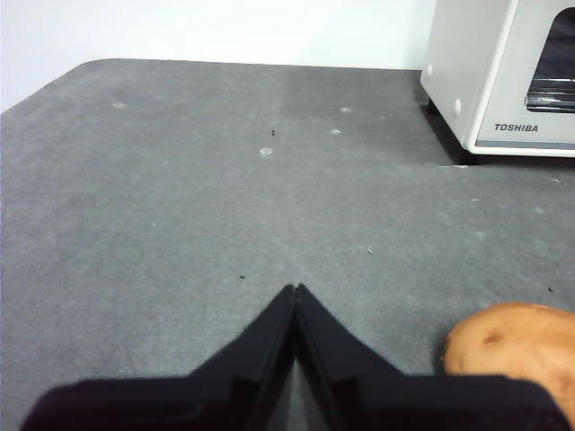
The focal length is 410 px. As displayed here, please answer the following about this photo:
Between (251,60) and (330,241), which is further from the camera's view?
(251,60)

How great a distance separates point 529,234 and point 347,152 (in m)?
0.198

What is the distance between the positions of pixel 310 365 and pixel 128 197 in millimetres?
319

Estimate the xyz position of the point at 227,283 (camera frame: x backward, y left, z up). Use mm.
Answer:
(-286, 47, -47)

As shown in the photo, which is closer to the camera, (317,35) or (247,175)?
(247,175)

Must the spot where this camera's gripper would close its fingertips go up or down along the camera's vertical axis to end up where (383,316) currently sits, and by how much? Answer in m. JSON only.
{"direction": "down", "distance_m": 0.036}

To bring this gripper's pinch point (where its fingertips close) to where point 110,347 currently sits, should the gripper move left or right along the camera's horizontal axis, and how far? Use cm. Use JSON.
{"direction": "left", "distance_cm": 10.9}

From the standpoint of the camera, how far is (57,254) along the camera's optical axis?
12.02 inches

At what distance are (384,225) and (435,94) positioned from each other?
24.4 centimetres

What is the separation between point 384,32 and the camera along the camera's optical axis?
69.5 cm

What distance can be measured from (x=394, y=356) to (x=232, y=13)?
2.083 ft

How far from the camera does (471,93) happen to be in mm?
398

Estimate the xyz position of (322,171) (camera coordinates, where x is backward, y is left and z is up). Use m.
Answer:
(-0.417, -0.029, 0.045)

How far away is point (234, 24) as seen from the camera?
697 millimetres

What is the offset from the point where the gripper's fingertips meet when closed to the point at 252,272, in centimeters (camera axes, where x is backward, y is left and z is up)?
(-17.2, 3.2, -1.1)

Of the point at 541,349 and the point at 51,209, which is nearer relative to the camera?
the point at 541,349

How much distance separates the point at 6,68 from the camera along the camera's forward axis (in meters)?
0.728

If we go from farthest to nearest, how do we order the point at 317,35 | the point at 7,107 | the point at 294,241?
the point at 7,107 > the point at 317,35 > the point at 294,241

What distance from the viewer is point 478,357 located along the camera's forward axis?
0.643 ft

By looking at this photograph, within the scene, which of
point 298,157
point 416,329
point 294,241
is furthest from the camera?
point 298,157

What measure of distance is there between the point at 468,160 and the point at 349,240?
0.199 meters

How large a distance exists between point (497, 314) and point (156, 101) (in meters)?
0.500

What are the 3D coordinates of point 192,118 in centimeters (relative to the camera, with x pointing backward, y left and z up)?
(-51.7, 12.8, 12.3)

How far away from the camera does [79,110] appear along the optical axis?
0.528 m

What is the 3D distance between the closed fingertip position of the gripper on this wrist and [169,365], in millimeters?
143

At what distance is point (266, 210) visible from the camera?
1.177ft

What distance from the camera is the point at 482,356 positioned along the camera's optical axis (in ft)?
0.643
